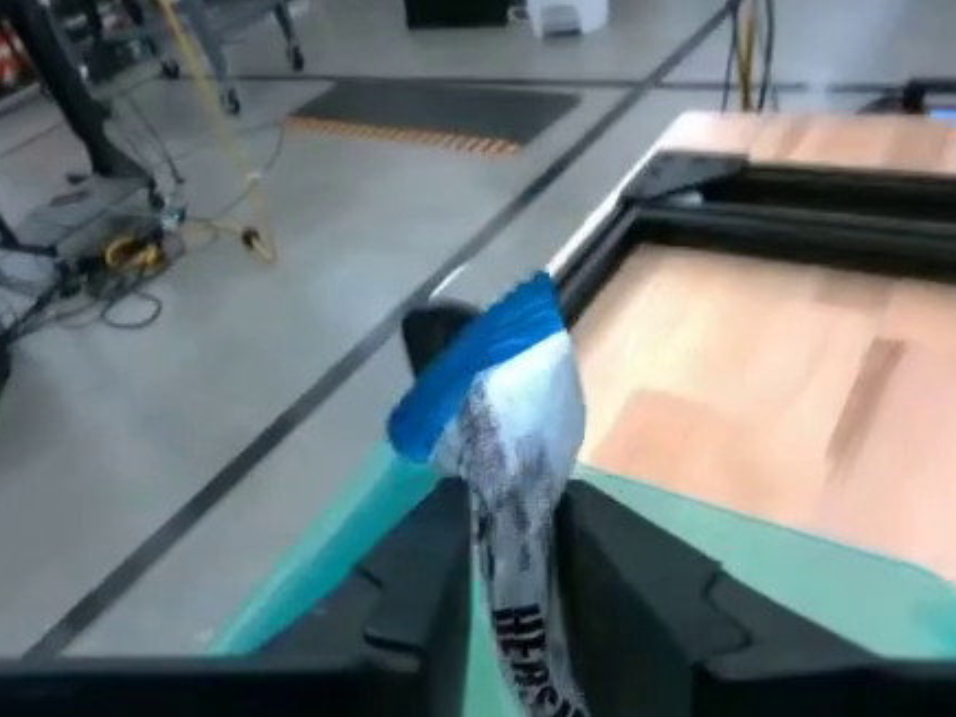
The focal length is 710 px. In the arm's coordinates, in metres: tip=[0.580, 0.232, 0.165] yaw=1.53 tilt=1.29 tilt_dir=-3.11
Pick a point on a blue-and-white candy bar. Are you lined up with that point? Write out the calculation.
Blue-and-white candy bar: at (508, 432)
Going straight down, the gripper lands at: (516, 508)
Gap right in the picture ≈ 0.001 m
Gap up in the picture ≈ -0.001 m
Picture right, in the arm's axes = (cos(yaw), sin(yaw)) = (cos(1.53), sin(1.53)) = (0.041, 0.999)
Picture up, in the arm's axes = (-sin(yaw), cos(yaw)) = (-0.999, 0.041)
Move = gap right · picture right + gap up · picture up = 0.001 · (0.041, 0.999) + (-0.001) · (-0.999, 0.041) = (0.001, 0.001) m
New position = tip + move = (0.580, 0.232) + (0.001, 0.001) = (0.581, 0.233) m
Length of the move = √(0.001² + 0.001²) = 0.001 m
Lined up (within 0.02 m)? 0.001 < 0.02, so yes
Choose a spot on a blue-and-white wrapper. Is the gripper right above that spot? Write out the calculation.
Blue-and-white wrapper: at (526, 641)
Going straight down, the gripper lands at: (516, 508)
Gap right in the picture ≈ -0.001 m
Gap up in the picture ≈ -0.017 m
Picture right, in the arm's axes = (cos(yaw), sin(yaw)) = (cos(1.53), sin(1.53)) = (0.041, 0.999)
Picture up, in the arm's axes = (-sin(yaw), cos(yaw)) = (-0.999, 0.041)
Move = gap right · picture right + gap up · picture up = -0.001 · (0.041, 0.999) + (-0.017) · (-0.999, 0.041) = (0.017, -0.002) m
New position = tip + move = (0.580, 0.232) + (0.017, -0.002) = (0.597, 0.230) m
Length of the move = √(0.017² + (-0.002)²) = 0.017 m
Lined up (within 0.02 m)? 0.017 < 0.02, so yes
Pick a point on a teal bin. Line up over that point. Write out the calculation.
Teal bin: at (796, 577)
Going straight down, the gripper lands at: (516, 508)
Gap right in the picture ≈ 0.067 m
Gap up in the picture ≈ 0.053 m (measured in the arm's xy plane; from this camera angle, the point appears below the landing spot)
Picture right, in the arm's axes = (cos(yaw), sin(yaw)) = (cos(1.53), sin(1.53)) = (0.041, 0.999)
Picture up, in the arm's axes = (-sin(yaw), cos(yaw)) = (-0.999, 0.041)
Move = gap right · picture right + gap up · picture up = 0.067 · (0.041, 0.999) + 0.053 · (-0.999, 0.041) = (-0.050, 0.069) m
New position = tip + move = (0.580, 0.232) + (-0.050, 0.069) = (0.530, 0.301) m
Length of the move = √((-0.050)² + 0.069²) = 0.085 m
Lined up before moving (within 0.02 m)? 0.085 ≥ 0.02, so no
